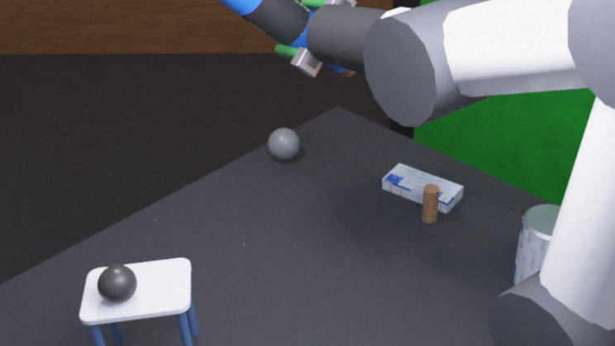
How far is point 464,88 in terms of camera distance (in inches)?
23.93

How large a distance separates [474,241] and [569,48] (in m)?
0.565

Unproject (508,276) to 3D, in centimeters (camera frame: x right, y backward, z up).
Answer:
(27.7, -92.6, -14.3)

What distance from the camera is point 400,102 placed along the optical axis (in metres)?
0.650

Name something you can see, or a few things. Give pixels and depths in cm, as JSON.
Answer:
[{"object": "ball", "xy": [284, 144], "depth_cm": 115.0}, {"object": "cylinder", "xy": [430, 203], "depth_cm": 100.7}, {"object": "bottle", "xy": [265, 5], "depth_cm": 83.2}, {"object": "box", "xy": [413, 183], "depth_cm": 107.6}]

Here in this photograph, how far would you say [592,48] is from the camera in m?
0.445

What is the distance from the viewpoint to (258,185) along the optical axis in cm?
112.9

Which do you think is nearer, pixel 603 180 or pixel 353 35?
pixel 603 180

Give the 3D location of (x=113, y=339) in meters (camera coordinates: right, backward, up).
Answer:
(-0.245, -0.854, -0.210)

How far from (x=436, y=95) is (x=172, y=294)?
1.218ft

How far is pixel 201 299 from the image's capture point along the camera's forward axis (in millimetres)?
919

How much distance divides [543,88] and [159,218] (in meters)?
0.691

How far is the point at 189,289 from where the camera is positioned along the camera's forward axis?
763mm

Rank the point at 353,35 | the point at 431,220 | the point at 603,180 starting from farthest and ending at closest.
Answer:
the point at 431,220 → the point at 353,35 → the point at 603,180

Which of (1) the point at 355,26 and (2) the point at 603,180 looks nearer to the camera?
(2) the point at 603,180

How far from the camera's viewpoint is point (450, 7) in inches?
24.65

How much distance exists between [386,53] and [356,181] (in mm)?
501

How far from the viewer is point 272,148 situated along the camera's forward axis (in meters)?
1.159
